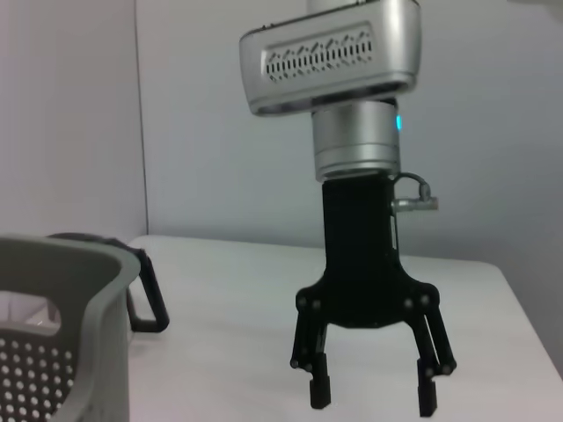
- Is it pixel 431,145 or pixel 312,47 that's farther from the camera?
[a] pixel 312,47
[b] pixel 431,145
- [b]
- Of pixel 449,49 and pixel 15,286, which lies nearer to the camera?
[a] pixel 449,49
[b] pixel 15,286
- [b]
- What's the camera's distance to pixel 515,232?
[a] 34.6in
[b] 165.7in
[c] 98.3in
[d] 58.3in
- [a]
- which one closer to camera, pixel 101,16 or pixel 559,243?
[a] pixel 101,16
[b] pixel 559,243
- [a]
